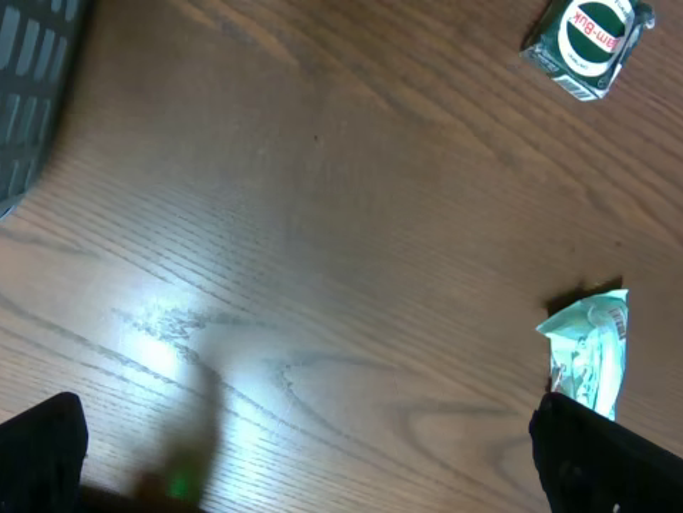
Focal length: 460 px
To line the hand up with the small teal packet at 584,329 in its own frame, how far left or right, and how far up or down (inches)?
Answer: Move 9.2 in right and 5.9 in down.
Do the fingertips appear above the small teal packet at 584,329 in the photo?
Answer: No.
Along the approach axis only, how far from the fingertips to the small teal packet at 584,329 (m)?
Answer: I'd say 0.247 m.
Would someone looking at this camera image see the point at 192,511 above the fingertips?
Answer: No.
